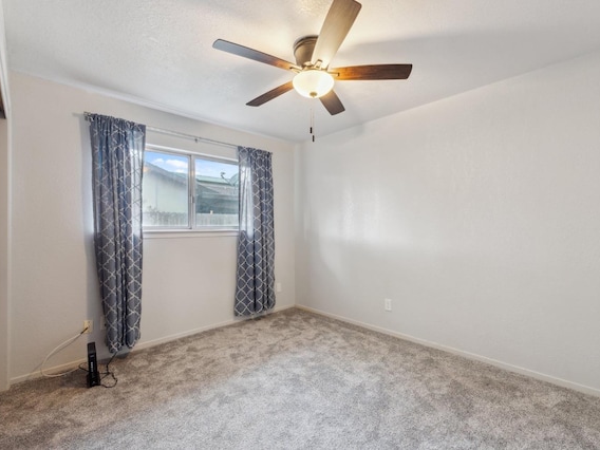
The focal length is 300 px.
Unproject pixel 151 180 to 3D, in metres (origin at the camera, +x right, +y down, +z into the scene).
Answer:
(-1.48, -0.45, 3.07)

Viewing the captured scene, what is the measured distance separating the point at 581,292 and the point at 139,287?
3466 mm

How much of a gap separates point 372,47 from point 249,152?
2.00 m

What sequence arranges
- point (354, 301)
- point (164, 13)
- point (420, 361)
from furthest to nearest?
point (354, 301) → point (420, 361) → point (164, 13)

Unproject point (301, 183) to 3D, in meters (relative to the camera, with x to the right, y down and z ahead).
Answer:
(0.03, -0.57, 4.07)

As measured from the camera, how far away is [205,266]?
3.32 metres

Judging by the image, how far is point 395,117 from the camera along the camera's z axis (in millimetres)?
3024

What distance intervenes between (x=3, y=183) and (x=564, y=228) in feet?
12.9

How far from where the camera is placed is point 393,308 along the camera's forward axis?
3.06 metres

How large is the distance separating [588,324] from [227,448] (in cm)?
243

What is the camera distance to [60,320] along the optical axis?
2449 millimetres

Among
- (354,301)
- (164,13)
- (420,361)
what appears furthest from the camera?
(354,301)

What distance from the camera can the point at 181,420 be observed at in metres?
1.79

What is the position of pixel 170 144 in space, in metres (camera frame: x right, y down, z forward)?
(-1.31, -0.82, 3.09)

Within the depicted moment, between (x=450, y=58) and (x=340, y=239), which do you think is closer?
(x=450, y=58)

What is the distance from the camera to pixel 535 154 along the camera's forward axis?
2.17m

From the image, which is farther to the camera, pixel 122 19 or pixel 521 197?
pixel 521 197

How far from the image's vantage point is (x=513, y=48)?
1911 mm

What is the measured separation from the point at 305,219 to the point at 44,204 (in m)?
2.62

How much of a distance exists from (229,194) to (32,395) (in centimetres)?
237

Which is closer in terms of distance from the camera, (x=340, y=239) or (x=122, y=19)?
(x=122, y=19)

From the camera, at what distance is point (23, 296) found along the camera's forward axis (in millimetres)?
2309

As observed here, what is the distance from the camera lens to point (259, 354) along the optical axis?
8.81 ft
